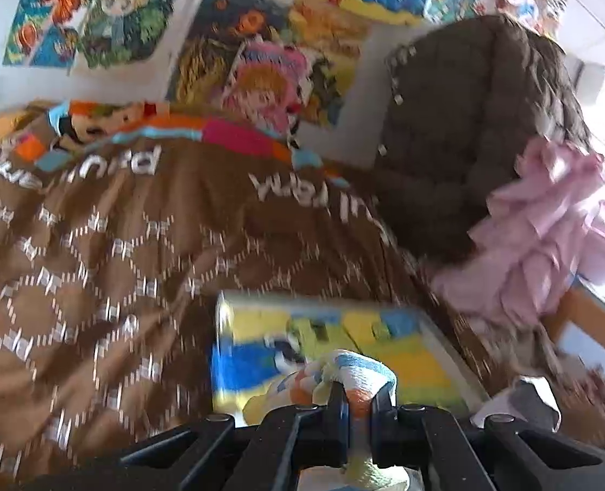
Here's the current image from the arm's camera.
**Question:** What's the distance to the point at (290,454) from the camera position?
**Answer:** 7.4cm

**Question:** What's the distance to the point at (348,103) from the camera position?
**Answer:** 123.4cm

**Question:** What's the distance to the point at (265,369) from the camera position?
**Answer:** 51.7cm

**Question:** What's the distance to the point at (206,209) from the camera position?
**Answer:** 69.7cm

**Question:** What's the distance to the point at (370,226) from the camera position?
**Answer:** 80.0cm

